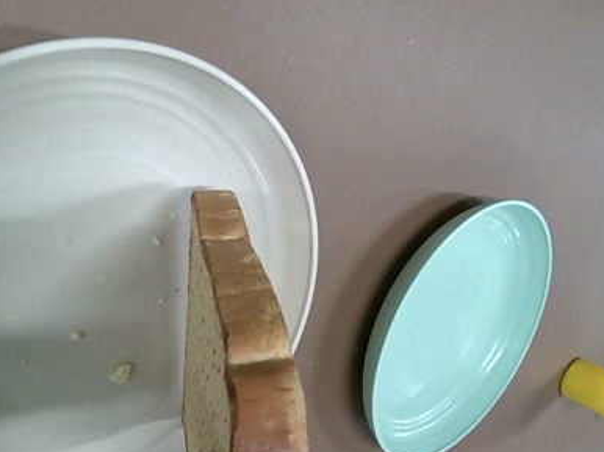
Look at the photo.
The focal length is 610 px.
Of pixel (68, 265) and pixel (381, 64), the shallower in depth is pixel (68, 265).
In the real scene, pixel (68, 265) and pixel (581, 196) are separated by 17.7 inches, point to point.
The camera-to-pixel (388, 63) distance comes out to 12.8 inches.
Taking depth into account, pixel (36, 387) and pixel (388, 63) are 9.0 inches apart.
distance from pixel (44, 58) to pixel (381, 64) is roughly 6.8 inches
